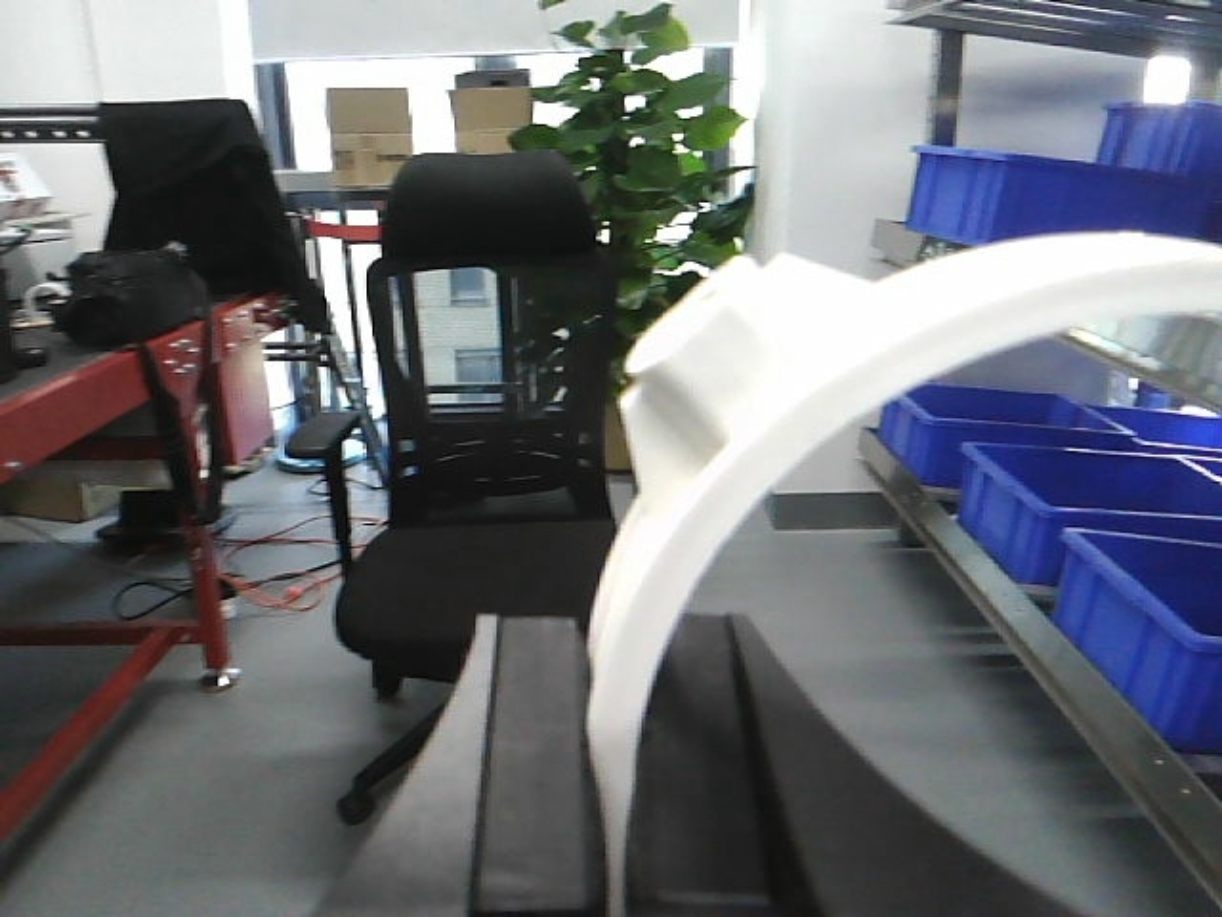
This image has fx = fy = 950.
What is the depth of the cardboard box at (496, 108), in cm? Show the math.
True size ≈ 23.1 cm
Edges: (453, 111), (531, 107)
Size in the image = √((531 - 453)² + (111 - 107)²) = 78 px
Depth = focal length × true size / size in the image = 950 × 23.1 / 78 = 281.3 cm
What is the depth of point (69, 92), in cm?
310.3
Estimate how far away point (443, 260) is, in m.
1.789
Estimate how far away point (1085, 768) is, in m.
1.702
